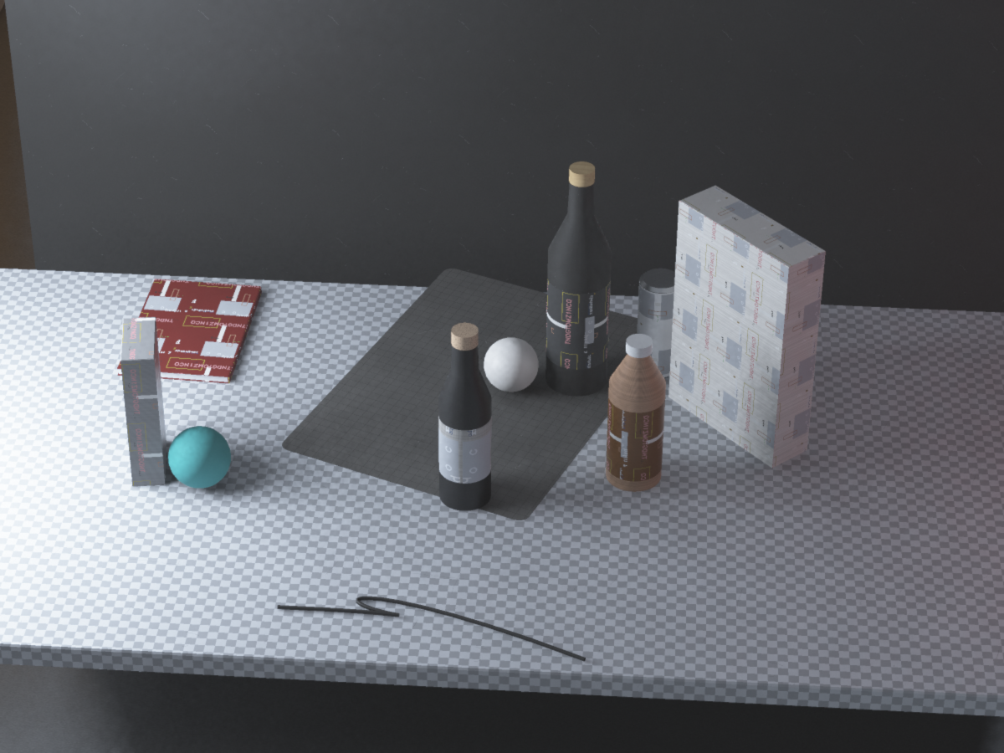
Between point x=282, y=5 and the bottle located at x=636, y=419, which is further from where the shot was taken?
point x=282, y=5
Quick one: depth of point x=322, y=166, in cm? Just the number.
360
What is the Euclidean distance between the ball located at x=510, y=364 and point x=611, y=425, in cm? Just the number.
20
Depth to point x=249, y=301, please. Measure in cm. Just the number.
331
what depth is point x=691, y=235 at
Measure in cm. Just the number.
301
Report the depth value at the ball located at x=510, y=364. Measure in cm. Just the number.
313
Give me the direct distance from the bottle located at x=636, y=419 to the box located at x=143, y=401. Measure in cm. Just the number.
56
how far away is the box located at x=143, y=401 from the camera in this shot
Measure in cm. Just the number.
294
